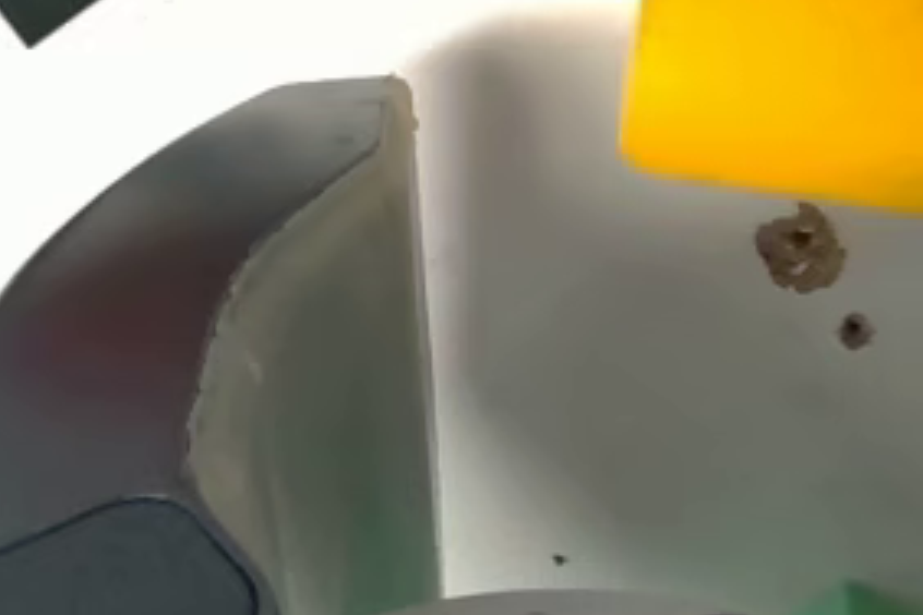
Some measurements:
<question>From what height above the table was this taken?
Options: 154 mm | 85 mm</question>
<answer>154 mm</answer>
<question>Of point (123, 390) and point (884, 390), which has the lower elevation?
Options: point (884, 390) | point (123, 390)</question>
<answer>point (884, 390)</answer>
